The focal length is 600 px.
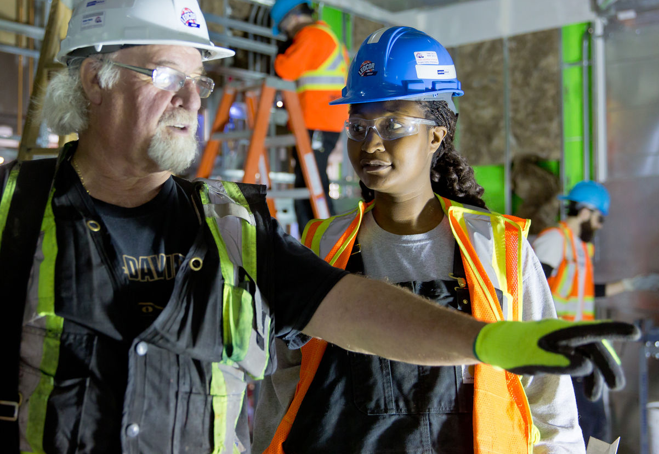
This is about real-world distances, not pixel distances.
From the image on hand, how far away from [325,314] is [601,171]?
22.0ft

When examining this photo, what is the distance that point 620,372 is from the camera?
1.03 metres

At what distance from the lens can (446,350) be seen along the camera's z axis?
1264 millimetres

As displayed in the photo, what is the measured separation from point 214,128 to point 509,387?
3.29m

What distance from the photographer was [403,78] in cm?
199

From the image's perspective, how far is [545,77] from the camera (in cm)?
762

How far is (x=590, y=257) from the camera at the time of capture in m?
5.49

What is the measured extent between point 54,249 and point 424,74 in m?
1.28

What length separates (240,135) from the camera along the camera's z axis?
4198mm

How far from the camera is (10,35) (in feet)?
15.0

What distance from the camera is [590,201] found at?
6119 millimetres

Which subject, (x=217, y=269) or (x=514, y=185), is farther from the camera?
(x=514, y=185)

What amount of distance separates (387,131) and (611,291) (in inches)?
195

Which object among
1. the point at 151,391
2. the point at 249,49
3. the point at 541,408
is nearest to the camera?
the point at 151,391

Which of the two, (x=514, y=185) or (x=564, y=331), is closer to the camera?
(x=564, y=331)

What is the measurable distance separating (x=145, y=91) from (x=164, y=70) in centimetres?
7

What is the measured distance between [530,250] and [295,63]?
319cm

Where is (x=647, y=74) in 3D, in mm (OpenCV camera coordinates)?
(3643, -1747, 6873)

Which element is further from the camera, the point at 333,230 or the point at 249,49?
the point at 249,49

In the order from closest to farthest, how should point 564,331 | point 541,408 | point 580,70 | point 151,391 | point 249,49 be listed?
point 564,331 < point 151,391 < point 541,408 < point 249,49 < point 580,70

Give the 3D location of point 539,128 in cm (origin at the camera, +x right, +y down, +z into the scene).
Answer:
(266, -125, 761)

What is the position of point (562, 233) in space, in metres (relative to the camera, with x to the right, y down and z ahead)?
(1.84, 0.05, 4.74)

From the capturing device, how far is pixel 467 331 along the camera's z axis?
4.02 feet
